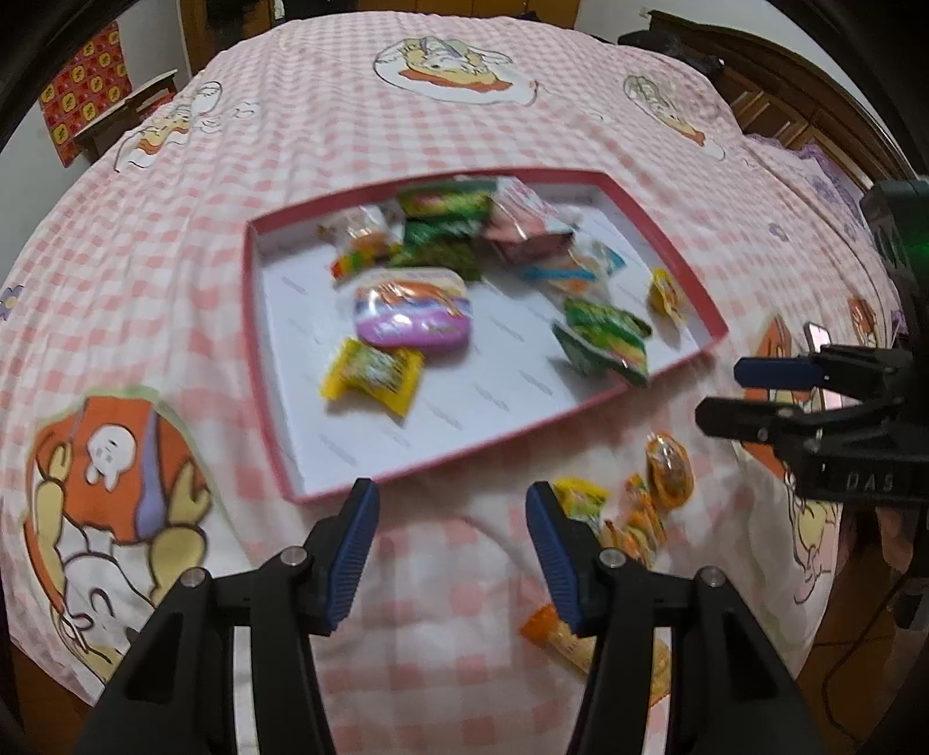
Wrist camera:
Is the width of the purple tin at (414, 317) smaller than 8 centimetres? (yes/no) Yes.
From the purple tin at (414, 317), in which camera directions and by how much does the yellow candy at (375, 375) lie? Left/right, up/down, forward/back please. (in centimetres) Use signs: + is right and up and forward. [-1.6, -3.0, -1.6]
